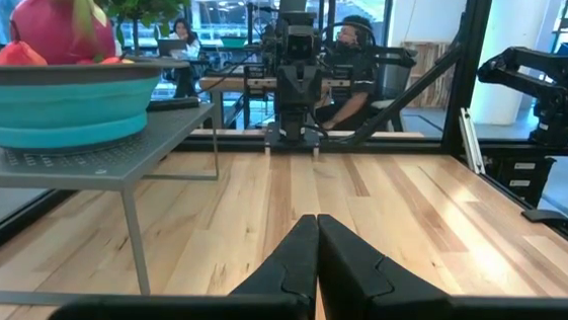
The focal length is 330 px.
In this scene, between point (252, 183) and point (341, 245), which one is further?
point (252, 183)

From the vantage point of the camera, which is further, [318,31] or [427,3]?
[427,3]

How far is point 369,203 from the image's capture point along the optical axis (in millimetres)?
519

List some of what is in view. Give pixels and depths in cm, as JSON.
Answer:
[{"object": "table", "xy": [370, 219], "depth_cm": 47.1}, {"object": "pink-red dragon fruit", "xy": [58, 24], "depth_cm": 29.3}]

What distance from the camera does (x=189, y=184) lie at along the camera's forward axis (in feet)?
1.894

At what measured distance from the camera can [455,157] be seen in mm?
717

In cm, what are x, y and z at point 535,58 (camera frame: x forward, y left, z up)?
(72.3, -56.3, 22.8)

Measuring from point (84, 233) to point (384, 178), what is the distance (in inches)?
19.16

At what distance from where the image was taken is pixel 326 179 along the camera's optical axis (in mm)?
600

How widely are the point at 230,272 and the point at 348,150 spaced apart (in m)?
0.459

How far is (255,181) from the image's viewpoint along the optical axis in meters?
0.593

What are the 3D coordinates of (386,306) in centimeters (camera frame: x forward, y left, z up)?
(5.1, -1.6, -2.3)

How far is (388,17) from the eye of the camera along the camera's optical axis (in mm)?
4164

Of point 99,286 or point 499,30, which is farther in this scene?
point 499,30

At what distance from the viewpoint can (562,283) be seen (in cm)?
34.2

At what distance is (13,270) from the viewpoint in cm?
36.2

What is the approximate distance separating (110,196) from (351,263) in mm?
551

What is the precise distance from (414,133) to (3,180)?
0.810 m
